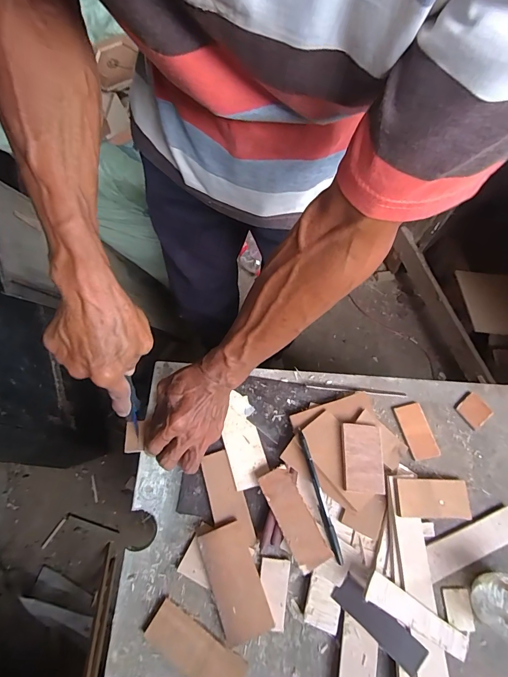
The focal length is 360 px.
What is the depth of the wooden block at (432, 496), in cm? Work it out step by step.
Opposite edges: (397, 498), (469, 499)
Actual size ≈ 8.9 cm
Apparent size = √((469 − 397)² + (499 − 498)²) = 72 px
Distance from the camera = focal length × actual size / apparent size = 360 × 8.9 / 72 = 44.5 cm
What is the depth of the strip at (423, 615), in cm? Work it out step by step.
Opposite edges: (369, 583), (467, 651)
Actual size ≈ 12.9 cm
Apparent size = √((467 − 369)² + (651 − 583)²) = 119 px
Distance from the camera = focal length × actual size / apparent size = 360 × 12.9 / 119 = 39.0 cm
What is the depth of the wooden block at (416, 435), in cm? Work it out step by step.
Opposite edges: (404, 404), (428, 459)
Actual size ≈ 8.2 cm
Apparent size = √((428 − 404)² + (459 − 404)²) = 60 px
Distance from the camera = focal length × actual size / apparent size = 360 × 8.2 / 60 = 49.2 cm
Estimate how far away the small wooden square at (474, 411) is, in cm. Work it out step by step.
Opposite edges: (462, 398), (485, 422)
Actual size ≈ 4.7 cm
Apparent size = √((485 − 462)² + (422 − 398)²) = 33 px
Distance from the camera = focal length × actual size / apparent size = 360 × 4.7 / 33 = 51.3 cm
